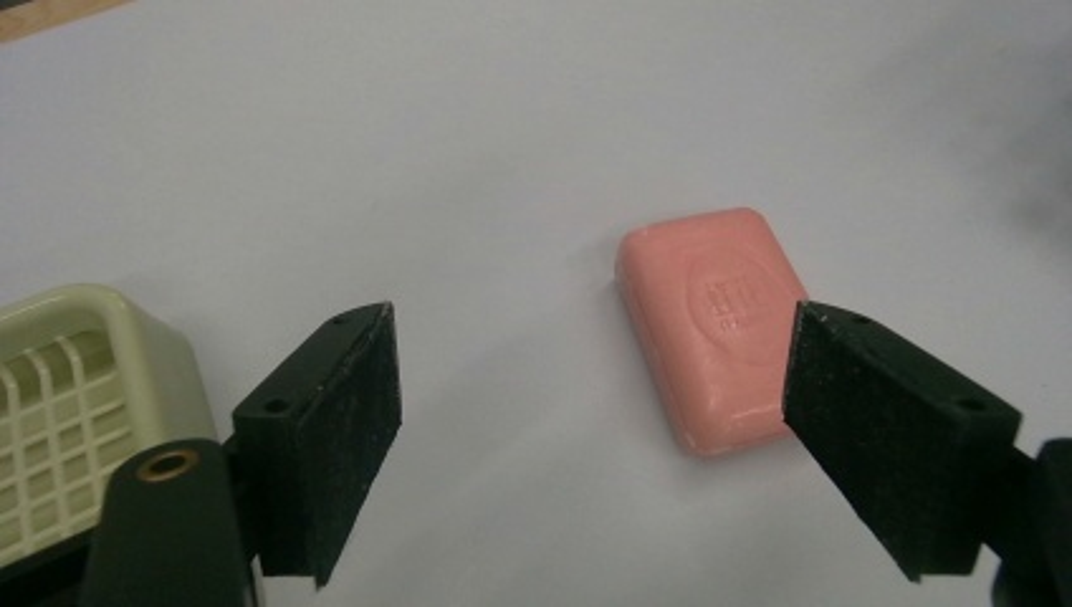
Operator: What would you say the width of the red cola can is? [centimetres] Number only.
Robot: Not in this picture.
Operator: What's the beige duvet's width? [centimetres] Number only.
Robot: Beige duvet not visible.
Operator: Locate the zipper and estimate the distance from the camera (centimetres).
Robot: Not in the image.
Operator: Where in the image do you see the soap, and how far from the camera (in centimetres)?
Robot: (714, 327), 16.7 centimeters
